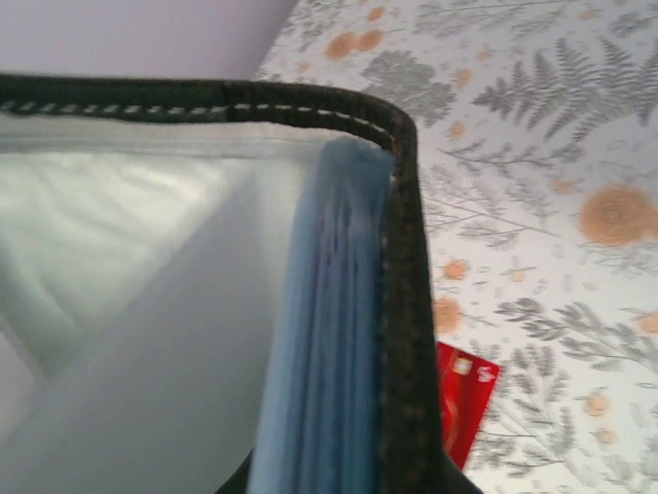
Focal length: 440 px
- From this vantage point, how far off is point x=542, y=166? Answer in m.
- around 0.344 metres
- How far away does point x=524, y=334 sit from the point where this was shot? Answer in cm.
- around 30.9 centimetres
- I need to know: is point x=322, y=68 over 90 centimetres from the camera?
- no
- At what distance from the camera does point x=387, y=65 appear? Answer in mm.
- around 475 millimetres
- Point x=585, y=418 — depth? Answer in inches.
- around 10.7 inches
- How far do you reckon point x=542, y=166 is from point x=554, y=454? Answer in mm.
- around 211 millimetres
